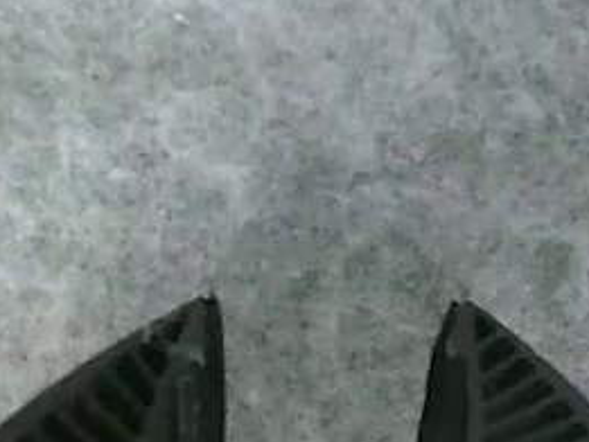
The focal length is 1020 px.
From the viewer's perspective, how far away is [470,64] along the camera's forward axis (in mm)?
138

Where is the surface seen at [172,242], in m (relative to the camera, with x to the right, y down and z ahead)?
(-0.016, 0.003, 0.133)

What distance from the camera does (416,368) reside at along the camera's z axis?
0.14 metres

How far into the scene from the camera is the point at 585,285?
14.5cm

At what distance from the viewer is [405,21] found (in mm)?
136

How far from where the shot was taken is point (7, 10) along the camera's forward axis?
4.95 inches

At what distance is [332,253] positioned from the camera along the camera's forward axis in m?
0.14

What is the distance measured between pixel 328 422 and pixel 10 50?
0.210 ft

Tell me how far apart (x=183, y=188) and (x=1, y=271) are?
0.03m

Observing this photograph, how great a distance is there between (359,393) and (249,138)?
0.123 ft

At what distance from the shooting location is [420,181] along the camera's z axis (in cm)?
13.8

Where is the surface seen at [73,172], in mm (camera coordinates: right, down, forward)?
(-28, -6, 129)

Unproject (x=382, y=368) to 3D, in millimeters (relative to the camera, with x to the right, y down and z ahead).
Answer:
(12, 20, 140)

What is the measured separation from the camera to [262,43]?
0.434ft

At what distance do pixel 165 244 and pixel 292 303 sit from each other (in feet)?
0.06

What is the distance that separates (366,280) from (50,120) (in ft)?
0.15

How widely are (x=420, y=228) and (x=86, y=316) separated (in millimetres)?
46

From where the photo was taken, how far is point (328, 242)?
0.14 metres
